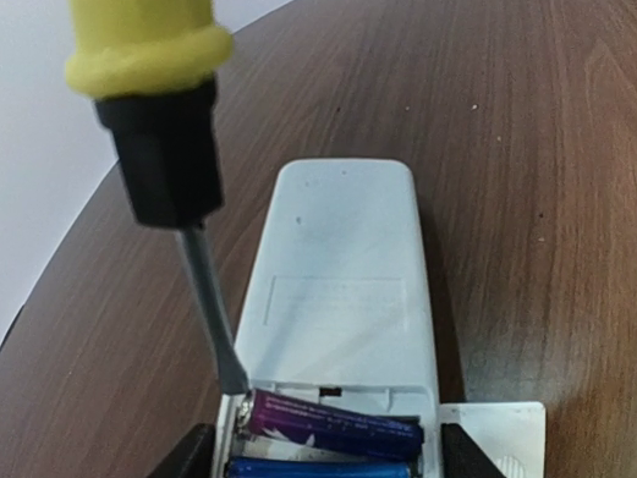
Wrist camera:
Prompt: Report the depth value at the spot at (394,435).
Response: 8.2 cm

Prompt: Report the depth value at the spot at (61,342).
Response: 30.1 cm

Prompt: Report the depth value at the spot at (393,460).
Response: 8.2 cm

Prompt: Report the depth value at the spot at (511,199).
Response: 14.2 cm

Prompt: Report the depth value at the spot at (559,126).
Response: 14.8 cm

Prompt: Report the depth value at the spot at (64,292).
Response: 37.1 cm

